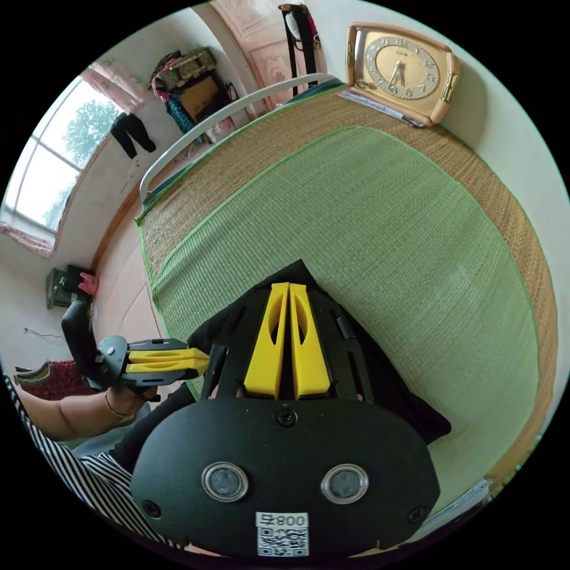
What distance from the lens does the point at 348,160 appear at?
248 mm

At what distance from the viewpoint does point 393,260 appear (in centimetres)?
19.6

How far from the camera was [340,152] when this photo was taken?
257 millimetres

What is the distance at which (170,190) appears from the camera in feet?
1.129

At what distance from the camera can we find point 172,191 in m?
0.340

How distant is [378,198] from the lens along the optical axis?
221 millimetres

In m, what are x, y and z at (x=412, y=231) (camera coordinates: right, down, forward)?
(0.195, -0.093, 0.201)

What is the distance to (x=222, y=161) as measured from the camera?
1.058 feet

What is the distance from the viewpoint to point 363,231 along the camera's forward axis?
212 mm

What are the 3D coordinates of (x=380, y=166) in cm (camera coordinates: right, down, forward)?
(18.6, -24.6, 23.5)

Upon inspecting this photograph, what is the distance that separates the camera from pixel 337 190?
23.6 cm

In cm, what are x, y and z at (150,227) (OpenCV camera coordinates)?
(-35.9, -16.9, 32.8)
